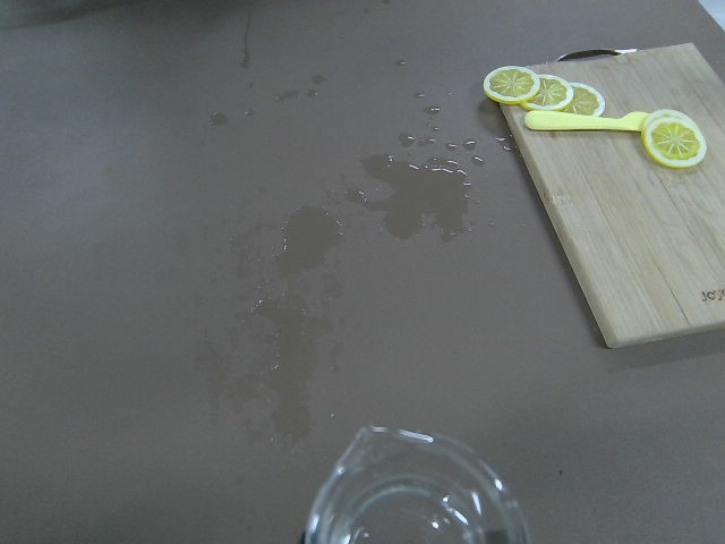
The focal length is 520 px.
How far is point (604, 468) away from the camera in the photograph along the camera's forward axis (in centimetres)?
38.2

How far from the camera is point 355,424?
40.2cm

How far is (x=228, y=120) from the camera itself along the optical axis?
57.4 cm

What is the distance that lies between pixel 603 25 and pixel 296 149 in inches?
16.35

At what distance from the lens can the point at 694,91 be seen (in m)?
0.556

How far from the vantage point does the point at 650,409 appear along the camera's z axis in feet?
1.321

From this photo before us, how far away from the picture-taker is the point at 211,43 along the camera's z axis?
25.38 inches

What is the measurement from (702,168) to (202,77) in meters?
0.542

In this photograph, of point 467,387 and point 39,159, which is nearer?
point 467,387

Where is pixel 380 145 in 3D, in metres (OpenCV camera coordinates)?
(0.017, -0.131, 0.550)

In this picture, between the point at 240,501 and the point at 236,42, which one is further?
the point at 236,42

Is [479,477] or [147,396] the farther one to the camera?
[147,396]

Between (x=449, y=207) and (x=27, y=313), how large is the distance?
0.392m

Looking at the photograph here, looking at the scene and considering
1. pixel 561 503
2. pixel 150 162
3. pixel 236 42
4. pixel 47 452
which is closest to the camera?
pixel 561 503

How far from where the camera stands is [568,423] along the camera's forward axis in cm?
39.9

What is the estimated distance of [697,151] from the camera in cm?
50.2

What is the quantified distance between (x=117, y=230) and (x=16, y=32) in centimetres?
37.6

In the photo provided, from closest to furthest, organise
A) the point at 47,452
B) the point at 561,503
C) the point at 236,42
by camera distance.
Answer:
the point at 561,503 < the point at 47,452 < the point at 236,42

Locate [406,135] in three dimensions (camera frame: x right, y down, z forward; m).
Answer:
(0.045, -0.143, 0.557)

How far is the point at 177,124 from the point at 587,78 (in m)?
0.450

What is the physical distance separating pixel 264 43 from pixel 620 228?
1.508ft

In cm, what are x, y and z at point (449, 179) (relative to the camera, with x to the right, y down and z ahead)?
(8.5, -9.1, 52.4)

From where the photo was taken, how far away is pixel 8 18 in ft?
2.232
